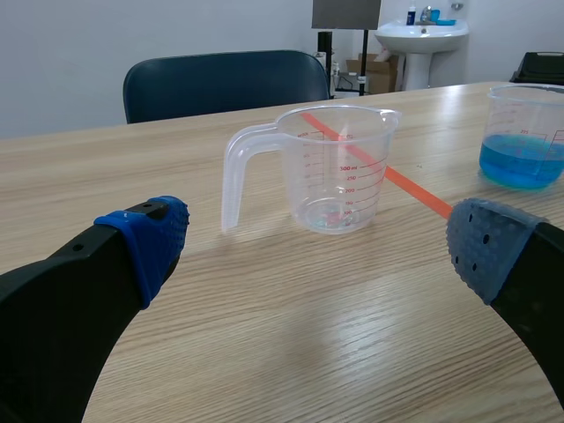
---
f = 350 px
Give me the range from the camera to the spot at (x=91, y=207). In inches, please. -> 13.6 inches
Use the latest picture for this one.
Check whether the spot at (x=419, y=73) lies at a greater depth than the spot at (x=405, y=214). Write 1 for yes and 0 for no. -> 1
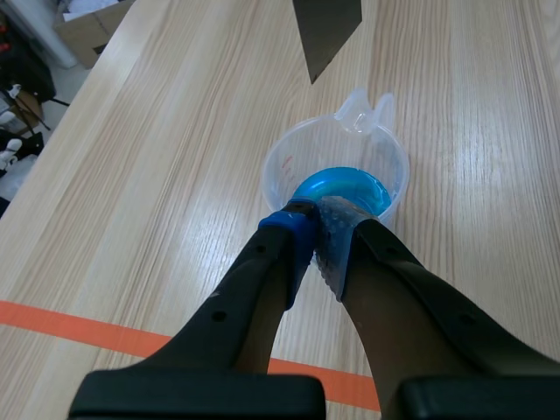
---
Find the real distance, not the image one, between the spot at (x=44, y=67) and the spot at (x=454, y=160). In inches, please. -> 77.8 inches
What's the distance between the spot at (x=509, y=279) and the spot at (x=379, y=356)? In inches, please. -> 8.0 inches
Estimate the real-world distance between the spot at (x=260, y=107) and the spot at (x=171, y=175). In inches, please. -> 4.8 inches
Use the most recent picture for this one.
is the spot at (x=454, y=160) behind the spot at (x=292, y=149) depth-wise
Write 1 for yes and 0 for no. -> 1
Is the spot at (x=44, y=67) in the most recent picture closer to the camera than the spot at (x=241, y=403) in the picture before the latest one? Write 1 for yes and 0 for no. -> 0
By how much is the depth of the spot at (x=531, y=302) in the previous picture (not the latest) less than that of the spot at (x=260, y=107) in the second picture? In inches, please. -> 11.9 inches
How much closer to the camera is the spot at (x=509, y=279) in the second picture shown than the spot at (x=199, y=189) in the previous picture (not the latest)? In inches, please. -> 5.1 inches
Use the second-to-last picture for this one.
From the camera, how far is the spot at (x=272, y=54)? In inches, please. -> 29.5 inches
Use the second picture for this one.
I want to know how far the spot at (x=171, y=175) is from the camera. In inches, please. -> 14.4 inches
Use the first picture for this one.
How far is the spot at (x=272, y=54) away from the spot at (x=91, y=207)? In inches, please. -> 21.9 inches
